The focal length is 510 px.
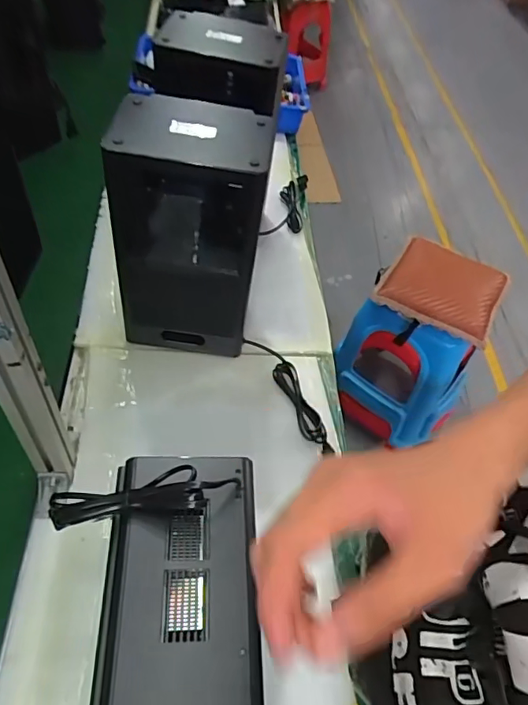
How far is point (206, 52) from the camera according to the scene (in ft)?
2.471

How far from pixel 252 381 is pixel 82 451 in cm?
28.0

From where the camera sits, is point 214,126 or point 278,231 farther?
point 278,231

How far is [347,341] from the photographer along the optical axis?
4.933 ft

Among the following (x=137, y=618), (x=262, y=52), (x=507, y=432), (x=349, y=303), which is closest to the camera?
(x=507, y=432)

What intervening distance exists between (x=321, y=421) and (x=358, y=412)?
2.637 feet

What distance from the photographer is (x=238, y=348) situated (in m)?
0.841

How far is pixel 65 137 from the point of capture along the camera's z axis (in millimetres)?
1181

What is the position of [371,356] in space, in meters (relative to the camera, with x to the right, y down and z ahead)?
(0.375, 0.012, 1.790)

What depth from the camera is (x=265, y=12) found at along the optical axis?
1.902 meters

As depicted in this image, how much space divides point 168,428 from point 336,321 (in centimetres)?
151.8

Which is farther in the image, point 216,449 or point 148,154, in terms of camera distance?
point 216,449

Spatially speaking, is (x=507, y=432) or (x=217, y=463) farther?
(x=217, y=463)

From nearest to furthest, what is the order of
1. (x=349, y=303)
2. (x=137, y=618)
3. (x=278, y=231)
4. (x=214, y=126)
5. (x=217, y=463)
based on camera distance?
1. (x=137, y=618)
2. (x=217, y=463)
3. (x=214, y=126)
4. (x=278, y=231)
5. (x=349, y=303)

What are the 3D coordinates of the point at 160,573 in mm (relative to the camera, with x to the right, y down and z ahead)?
(-93, 199, 464)

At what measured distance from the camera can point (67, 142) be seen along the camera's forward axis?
3.911 ft

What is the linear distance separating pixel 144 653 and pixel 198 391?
43.8cm

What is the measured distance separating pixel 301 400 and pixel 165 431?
8.50 inches

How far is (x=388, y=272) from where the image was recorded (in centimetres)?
136.6

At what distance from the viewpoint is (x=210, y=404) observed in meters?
0.815

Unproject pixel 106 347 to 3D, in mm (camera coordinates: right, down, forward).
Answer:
(-257, -8, 841)

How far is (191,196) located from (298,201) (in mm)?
559

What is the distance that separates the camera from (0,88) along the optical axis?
1052 millimetres
